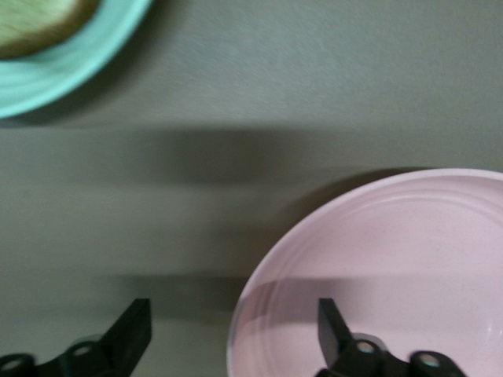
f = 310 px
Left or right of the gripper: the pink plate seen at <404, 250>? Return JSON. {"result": "right"}
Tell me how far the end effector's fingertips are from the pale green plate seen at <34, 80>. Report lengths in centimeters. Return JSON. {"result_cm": 14.4}
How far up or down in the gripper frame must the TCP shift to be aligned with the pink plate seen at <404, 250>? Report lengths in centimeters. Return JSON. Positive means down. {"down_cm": -3.1}
